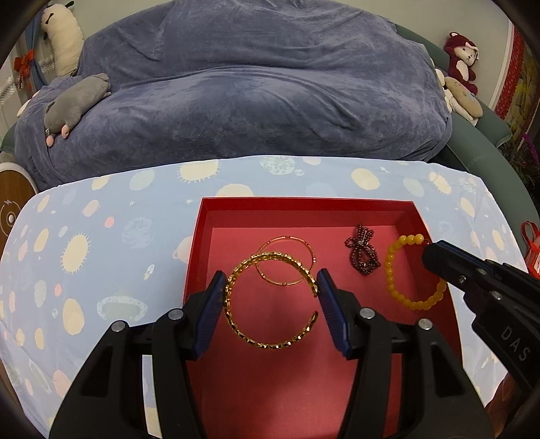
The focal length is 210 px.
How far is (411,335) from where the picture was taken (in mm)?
62

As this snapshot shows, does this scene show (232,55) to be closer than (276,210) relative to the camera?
No

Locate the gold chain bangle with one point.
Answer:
[270,301]

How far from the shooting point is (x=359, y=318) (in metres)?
0.072

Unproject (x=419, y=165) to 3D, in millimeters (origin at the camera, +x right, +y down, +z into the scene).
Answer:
(309, -111, 339)

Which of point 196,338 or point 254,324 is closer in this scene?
point 196,338

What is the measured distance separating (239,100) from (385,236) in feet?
2.004

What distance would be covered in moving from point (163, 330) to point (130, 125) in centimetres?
77.5

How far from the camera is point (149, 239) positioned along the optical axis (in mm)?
219

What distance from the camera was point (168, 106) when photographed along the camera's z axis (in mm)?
579

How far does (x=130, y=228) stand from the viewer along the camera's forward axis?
0.741 ft

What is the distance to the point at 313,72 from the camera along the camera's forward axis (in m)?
0.793

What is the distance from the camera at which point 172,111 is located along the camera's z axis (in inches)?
22.79

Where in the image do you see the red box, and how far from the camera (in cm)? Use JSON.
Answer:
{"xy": [304, 206], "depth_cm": 20.9}

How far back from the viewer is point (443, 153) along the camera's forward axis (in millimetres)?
781

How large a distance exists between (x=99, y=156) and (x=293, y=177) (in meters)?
0.775

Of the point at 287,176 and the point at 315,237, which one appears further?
the point at 287,176

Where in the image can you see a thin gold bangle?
(285, 283)

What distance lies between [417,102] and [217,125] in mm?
961

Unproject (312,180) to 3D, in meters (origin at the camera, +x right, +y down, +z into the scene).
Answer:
(0.060, -0.055, 0.288)
